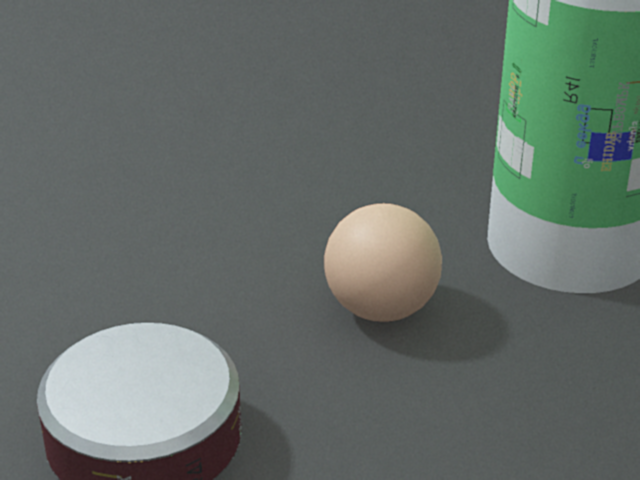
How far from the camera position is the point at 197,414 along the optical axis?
0.530 m

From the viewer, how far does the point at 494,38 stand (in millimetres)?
879

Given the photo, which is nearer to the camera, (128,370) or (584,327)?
(128,370)

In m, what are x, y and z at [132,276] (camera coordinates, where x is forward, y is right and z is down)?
(0.663, -0.096, 0.019)

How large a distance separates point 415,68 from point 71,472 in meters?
0.411

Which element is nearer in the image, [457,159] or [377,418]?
[377,418]

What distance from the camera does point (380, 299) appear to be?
0.602 m

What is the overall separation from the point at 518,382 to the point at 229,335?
13.9 cm

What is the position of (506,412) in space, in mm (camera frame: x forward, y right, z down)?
(581, 84, 77)

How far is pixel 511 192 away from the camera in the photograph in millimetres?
642

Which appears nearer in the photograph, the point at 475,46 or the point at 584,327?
the point at 584,327

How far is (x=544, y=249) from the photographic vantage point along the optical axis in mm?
643

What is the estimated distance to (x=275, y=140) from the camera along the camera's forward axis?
2.531 ft

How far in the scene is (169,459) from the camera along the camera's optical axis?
518 millimetres

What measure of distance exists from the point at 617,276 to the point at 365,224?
13.8 cm

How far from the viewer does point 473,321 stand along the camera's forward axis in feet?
2.078
